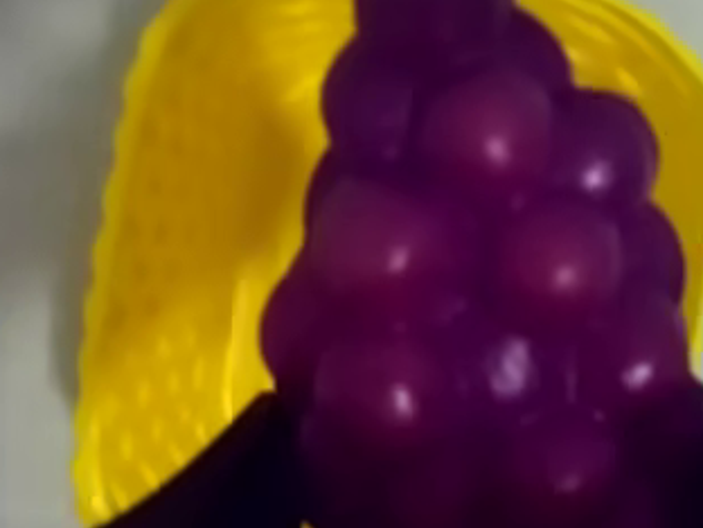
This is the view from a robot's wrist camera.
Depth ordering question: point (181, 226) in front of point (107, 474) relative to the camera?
No
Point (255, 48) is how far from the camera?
About 31.8 cm
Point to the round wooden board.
Can't see any round wooden board
